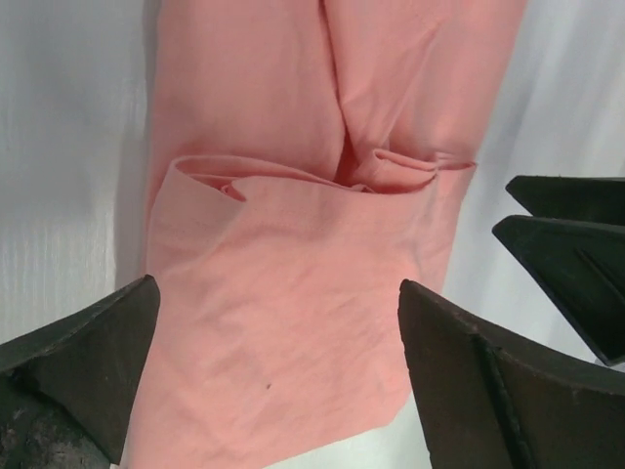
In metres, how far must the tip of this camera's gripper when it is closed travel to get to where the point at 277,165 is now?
0.066

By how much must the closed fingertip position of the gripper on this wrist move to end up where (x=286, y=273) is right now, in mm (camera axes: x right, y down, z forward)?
(-1, 1, 70)

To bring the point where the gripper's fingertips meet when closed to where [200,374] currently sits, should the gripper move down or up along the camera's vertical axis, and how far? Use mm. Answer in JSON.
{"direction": "down", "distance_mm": 53}

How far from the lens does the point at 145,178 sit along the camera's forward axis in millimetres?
175

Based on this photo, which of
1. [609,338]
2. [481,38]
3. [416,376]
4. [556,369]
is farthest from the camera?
[481,38]

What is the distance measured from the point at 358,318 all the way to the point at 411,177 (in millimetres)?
91

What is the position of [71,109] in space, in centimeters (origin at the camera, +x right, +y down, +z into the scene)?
(-9.0, -4.6, 15.0)

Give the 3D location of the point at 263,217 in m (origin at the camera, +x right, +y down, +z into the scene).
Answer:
(-0.023, -0.008, 0.194)

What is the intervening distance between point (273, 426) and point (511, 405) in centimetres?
20.4

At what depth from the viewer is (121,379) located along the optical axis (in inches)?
4.34

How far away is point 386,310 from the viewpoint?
26.8 cm

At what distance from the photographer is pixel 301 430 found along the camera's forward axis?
269mm

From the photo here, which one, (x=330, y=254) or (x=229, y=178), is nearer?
(x=229, y=178)

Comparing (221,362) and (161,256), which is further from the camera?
(221,362)

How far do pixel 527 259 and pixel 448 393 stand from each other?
5.28 inches

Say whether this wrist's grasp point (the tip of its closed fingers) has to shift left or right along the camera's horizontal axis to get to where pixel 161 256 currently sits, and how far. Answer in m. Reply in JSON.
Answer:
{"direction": "left", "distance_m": 0.051}

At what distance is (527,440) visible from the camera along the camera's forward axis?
0.074 m

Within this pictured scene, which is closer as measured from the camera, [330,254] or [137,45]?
[137,45]

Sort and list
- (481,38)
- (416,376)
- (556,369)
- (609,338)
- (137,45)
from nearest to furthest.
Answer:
(556,369)
(416,376)
(137,45)
(609,338)
(481,38)

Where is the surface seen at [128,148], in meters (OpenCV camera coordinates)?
(-0.075, -0.035, 0.167)

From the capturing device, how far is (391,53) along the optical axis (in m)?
0.208

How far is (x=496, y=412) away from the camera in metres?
0.084

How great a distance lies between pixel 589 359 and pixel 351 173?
0.629 metres

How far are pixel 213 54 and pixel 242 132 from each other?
0.113 ft

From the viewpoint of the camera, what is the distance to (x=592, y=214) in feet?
0.905

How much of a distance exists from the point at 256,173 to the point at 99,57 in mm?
75

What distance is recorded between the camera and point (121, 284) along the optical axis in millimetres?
185
